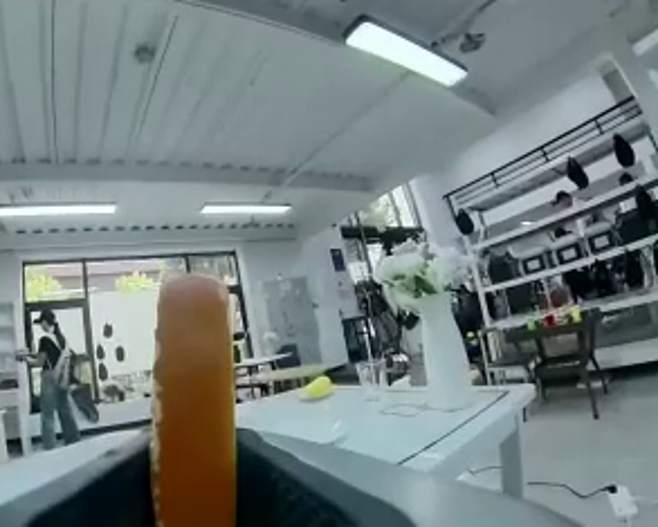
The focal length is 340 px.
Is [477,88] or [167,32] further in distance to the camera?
[477,88]

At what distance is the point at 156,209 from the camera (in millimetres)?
3973

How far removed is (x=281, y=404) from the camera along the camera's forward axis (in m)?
1.03

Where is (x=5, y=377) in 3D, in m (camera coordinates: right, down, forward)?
(-3.747, 1.471, 2.680)

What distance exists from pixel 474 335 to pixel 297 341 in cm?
255.8

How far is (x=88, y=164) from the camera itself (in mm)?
2548

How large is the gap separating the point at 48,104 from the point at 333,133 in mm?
2711

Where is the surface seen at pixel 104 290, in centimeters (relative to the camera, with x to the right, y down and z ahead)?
(-308.4, 39.4, 398.6)

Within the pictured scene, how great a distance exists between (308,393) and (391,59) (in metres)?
2.12

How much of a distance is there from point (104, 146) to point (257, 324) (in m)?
3.33

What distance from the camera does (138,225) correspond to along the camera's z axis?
4.23 m

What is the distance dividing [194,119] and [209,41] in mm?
848

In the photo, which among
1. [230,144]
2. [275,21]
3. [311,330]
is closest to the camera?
[275,21]

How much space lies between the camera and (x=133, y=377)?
4.00m

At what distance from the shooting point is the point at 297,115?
304.0 cm

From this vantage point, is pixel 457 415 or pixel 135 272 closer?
pixel 457 415

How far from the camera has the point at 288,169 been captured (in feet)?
13.22

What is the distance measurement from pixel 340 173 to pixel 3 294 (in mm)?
4798

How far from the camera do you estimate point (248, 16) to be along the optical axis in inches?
63.54

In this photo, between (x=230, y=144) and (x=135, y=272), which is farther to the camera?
(x=135, y=272)

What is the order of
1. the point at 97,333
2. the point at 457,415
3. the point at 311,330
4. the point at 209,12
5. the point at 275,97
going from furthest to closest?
the point at 311,330 → the point at 97,333 → the point at 275,97 → the point at 209,12 → the point at 457,415

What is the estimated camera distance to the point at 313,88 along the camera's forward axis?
2.73 metres

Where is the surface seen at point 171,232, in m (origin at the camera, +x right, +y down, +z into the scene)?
(-2.308, -0.487, 4.659)
